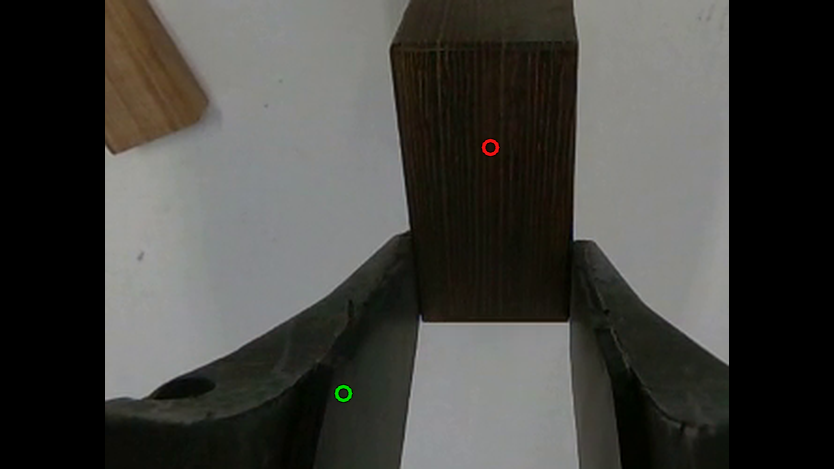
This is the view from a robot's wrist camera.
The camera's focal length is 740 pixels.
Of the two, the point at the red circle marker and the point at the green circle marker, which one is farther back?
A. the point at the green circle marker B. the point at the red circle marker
B
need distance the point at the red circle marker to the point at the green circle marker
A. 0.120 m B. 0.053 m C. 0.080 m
B
